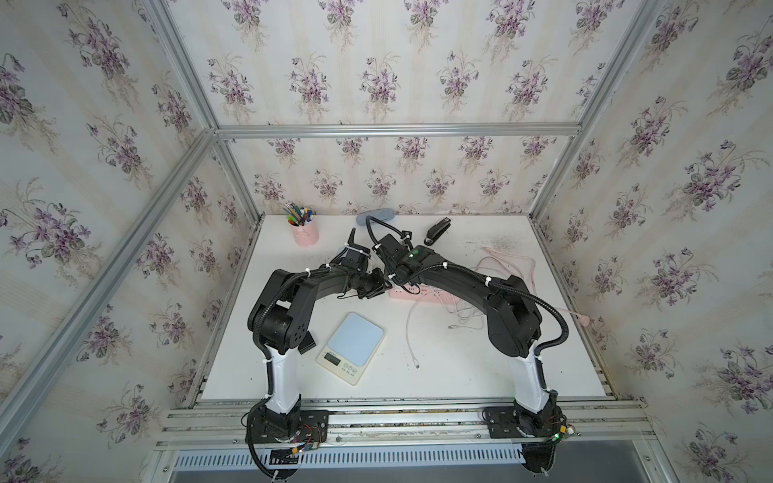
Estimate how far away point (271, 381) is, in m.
0.575
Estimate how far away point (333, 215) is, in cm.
124.1
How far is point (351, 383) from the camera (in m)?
0.805
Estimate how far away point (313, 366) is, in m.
0.842
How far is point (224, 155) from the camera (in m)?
0.992
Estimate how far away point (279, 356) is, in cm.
54.2
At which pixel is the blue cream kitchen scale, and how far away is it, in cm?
(347, 354), 83.5 cm
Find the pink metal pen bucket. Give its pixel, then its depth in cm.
(307, 234), 105.2 cm
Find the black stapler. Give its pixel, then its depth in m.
(438, 229), 1.124 m
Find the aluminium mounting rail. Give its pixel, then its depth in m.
(355, 423), 0.755 m
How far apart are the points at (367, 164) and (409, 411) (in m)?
0.811
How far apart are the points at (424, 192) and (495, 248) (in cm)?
35.2
